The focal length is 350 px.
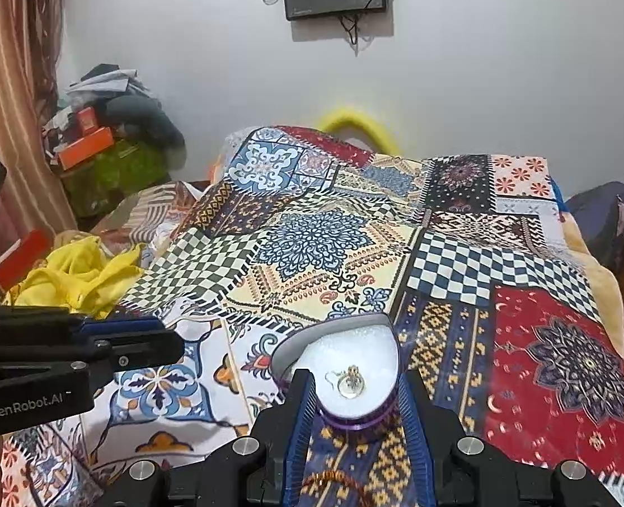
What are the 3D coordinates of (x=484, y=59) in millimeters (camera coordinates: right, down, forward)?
(625, -775, 1059)

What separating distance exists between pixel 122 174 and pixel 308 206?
1339 millimetres

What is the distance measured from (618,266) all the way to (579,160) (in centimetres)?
47.7

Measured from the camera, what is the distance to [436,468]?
0.066m

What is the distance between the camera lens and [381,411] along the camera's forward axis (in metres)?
0.198

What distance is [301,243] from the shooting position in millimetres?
397

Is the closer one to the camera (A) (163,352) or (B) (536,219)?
(A) (163,352)

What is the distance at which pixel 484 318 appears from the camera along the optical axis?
0.899ft

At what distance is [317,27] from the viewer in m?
1.204

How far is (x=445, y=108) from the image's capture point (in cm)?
123.2

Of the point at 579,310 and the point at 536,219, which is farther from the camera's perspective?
the point at 536,219

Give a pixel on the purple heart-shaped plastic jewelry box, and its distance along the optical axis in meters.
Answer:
[358,418], 0.193 meters

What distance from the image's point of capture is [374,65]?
1233mm

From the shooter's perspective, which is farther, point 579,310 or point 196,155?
point 196,155

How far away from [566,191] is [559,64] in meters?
0.573

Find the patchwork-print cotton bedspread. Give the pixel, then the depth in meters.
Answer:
[341,261], 0.359 meters

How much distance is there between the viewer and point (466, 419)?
0.656 feet

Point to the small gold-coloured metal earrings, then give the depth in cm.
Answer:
[350,382], 23.0 cm

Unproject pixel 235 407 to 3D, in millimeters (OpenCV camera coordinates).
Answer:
(-64, 121, 253)

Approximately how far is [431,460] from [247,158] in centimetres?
68.4
